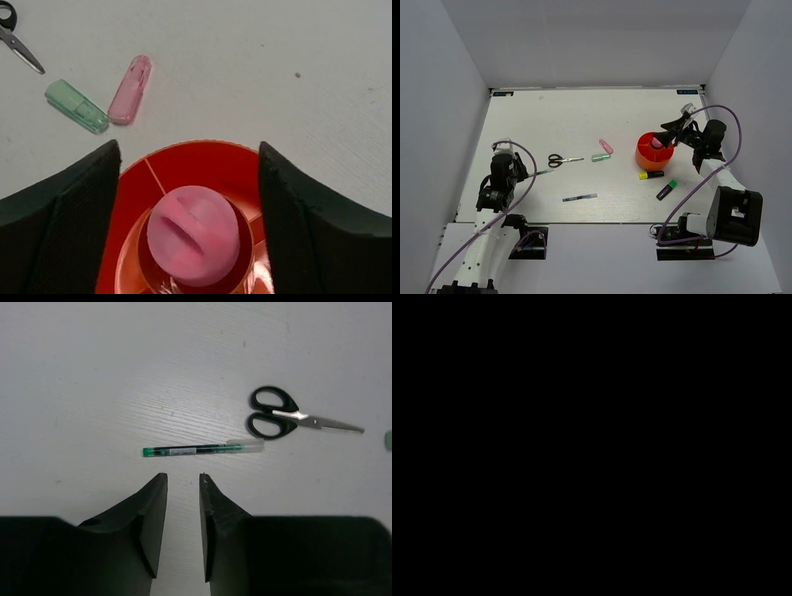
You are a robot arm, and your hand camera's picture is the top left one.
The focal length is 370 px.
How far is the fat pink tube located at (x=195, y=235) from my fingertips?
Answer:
3.8 cm
